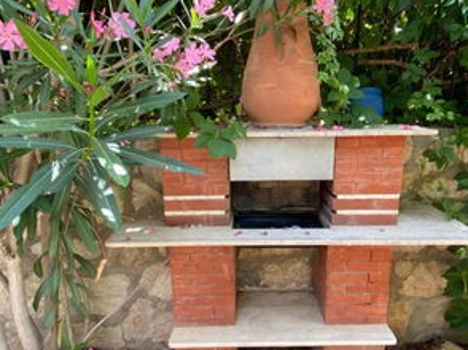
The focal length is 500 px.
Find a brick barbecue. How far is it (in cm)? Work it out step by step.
Position in the image: (335, 266)
Edges: (172, 307), (433, 132)
Apparent size = √((433 - 172)² + (307 - 132)²) = 314 px
Physical size ≈ 141.6 cm
Depth = focal length × physical size / apparent size = 500 × 141.6 / 314 = 225.5 cm
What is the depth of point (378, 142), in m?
2.125
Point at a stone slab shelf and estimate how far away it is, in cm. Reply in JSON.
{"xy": [397, 234], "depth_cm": 210.9}
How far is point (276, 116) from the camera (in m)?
2.176
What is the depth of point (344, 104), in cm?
224.0
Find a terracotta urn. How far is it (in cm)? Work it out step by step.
Position in the image: (280, 72)
Edges: (279, 124), (284, 2)
Apparent size = √((284 - 279)² + (124 - 2)²) = 122 px
Physical size ≈ 52.7 cm
Depth = focal length × physical size / apparent size = 500 × 52.7 / 122 = 216.0 cm
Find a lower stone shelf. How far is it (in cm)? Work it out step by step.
Position in the image: (279, 326)
Edges: (174, 328), (389, 326)
Apparent size = √((389 - 174)² + (328 - 326)²) = 215 px
Physical size ≈ 99.8 cm
Depth = focal length × physical size / apparent size = 500 × 99.8 / 215 = 232.1 cm
